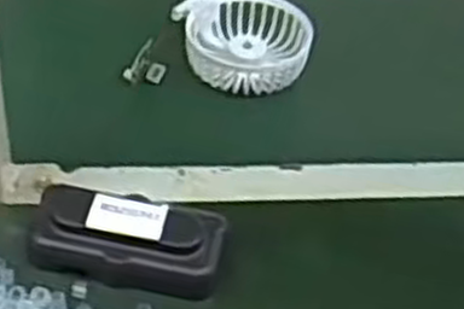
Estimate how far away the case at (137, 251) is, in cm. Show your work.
Endpoints: (30, 225), (221, 260)
Real size: about 10.7 cm
Size in the image = sqrt((221 - 30)^2 + (260 - 225)^2) = 194 px
Focal length: about 960 px
Depth = focal length * real size / size in the image = 960 * 10.7 / 194 = 52.9 cm
